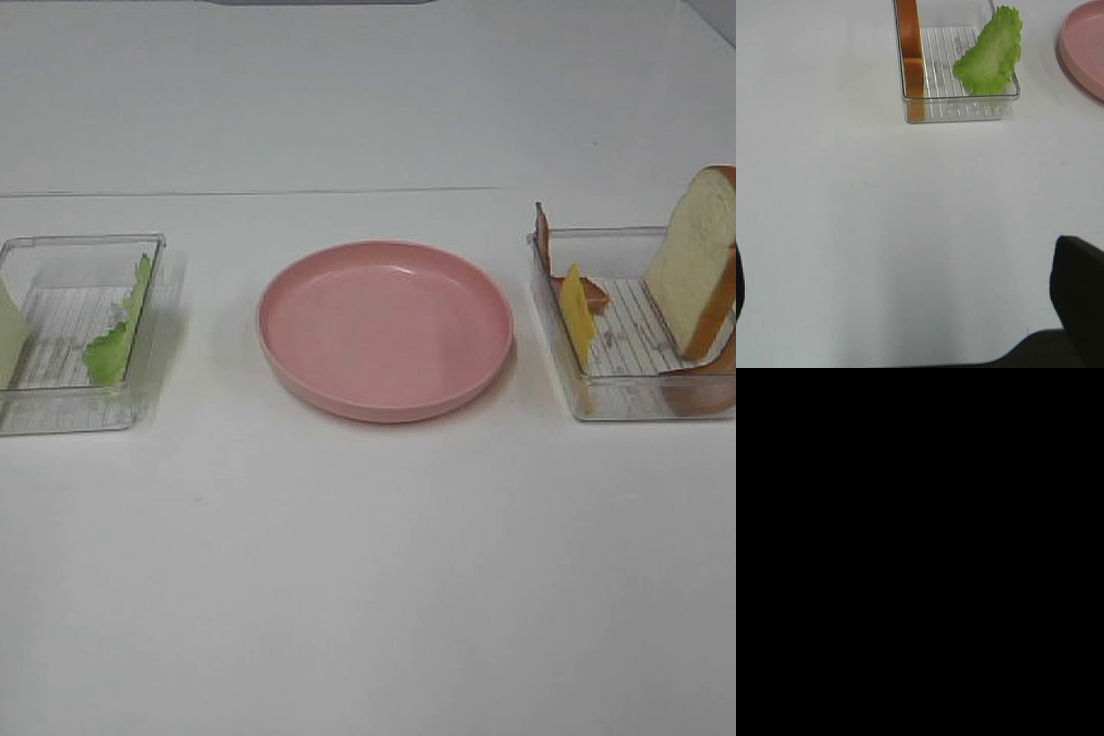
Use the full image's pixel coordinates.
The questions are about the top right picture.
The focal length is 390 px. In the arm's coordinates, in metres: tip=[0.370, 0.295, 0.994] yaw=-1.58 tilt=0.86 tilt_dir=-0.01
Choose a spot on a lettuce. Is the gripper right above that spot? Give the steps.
Lettuce: pixel (991, 54)
Going straight down, the gripper lands at: (886, 338)
Error right in the image ≈ 0.124 m
Error up in the image ≈ 0.324 m
Image right, in the arm's axes = (cos(yaw), sin(yaw)) = (cos(-1.58), sin(-1.58)) = (-0.009, -1.000)
Image up, in the arm's axes = (-sin(yaw), cos(yaw)) = (1.000, -0.009)
Move = error right × image right + error up × image up = 0.124 × (-0.009, -1.000) + 0.324 × (1.000, -0.009) = (0.323, -0.127) m
New position = tip + move = (0.370, 0.295) + (0.323, -0.127) = (0.693, 0.168) m
Length of the move = √(0.323² + (-0.127)²) = 0.347 m
Lined up (within 0.02 m)? 0.347 ≥ 0.02, so no
